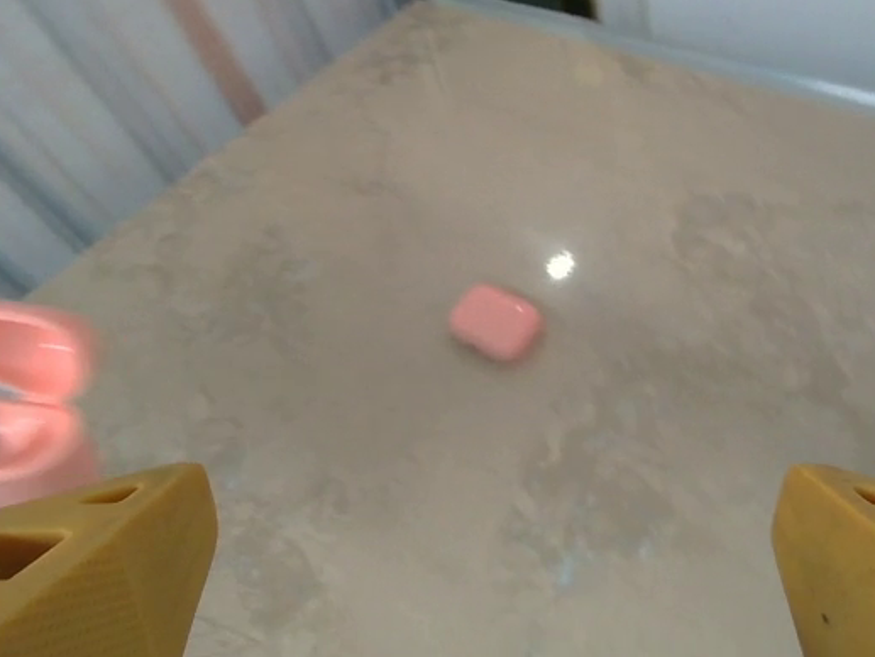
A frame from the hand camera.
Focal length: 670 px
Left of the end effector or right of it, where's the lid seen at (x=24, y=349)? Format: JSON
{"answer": "left"}
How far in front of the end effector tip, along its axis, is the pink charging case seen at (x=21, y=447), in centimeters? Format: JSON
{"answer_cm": 4.4}
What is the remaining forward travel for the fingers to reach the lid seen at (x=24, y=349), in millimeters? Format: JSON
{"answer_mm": 57}
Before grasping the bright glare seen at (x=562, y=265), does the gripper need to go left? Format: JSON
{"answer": false}
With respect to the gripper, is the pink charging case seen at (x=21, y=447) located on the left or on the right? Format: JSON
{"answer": "left"}
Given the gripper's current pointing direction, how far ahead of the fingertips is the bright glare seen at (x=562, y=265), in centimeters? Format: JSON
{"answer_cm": 35.9}
